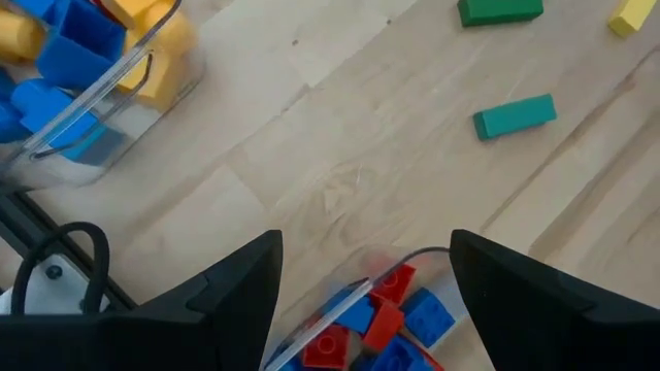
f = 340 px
If the gripper moves right in the camera's view, relative to the yellow block at (x=626, y=20) is it heading away from it or toward it? Answer: Toward it.
Taking the top-left corner as the origin, which would have the minimum y pixel coordinate, the yellow block at (x=626, y=20) or the small blue block at (x=429, y=321)? Answer: The yellow block.
If you cropped inward from the right edge of this photo, which would be cut off first, the small blue block at (x=429, y=321) or the yellow block at (x=626, y=20)? Answer: The yellow block.
With y measured upward from the image's bottom edge, which of the yellow block at (x=626, y=20) or the small blue block at (x=429, y=321) comes first when sorting by y descending? Answer: The yellow block.
